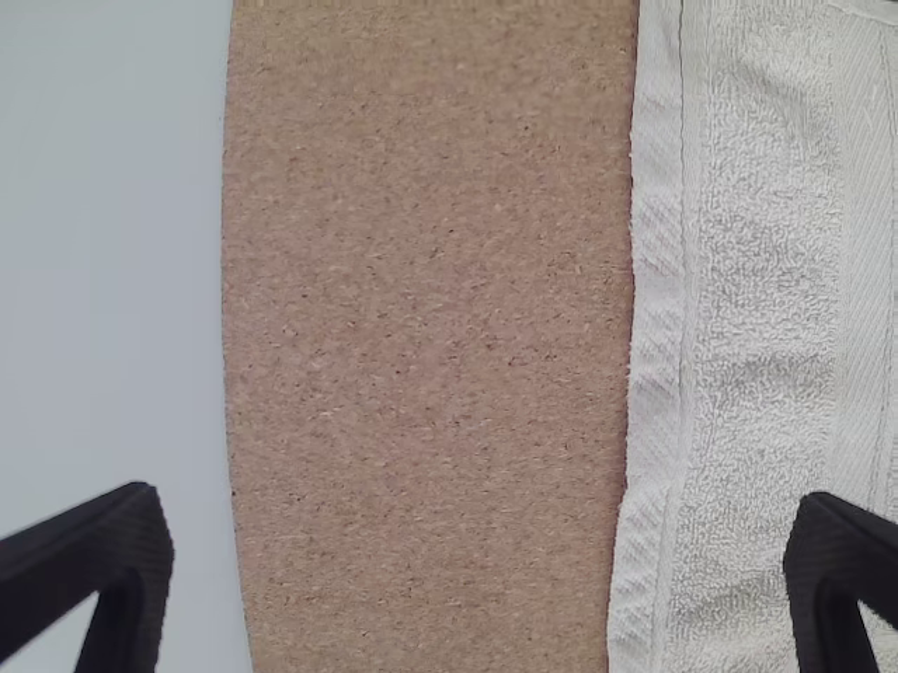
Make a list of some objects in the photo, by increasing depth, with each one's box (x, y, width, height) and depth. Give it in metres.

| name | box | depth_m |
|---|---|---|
| white towel | [609, 0, 289, 673] | 0.196 |
| brown cork mat | [223, 0, 413, 673] | 0.200 |

